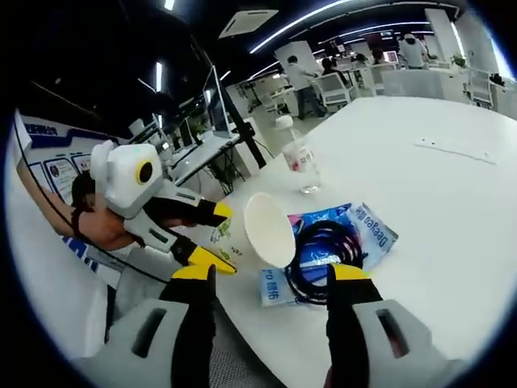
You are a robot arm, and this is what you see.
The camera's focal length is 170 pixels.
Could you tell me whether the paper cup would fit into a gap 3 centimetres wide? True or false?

false

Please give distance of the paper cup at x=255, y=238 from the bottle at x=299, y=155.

About 23.2 centimetres apart.

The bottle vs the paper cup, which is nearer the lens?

The paper cup is the nearer one.

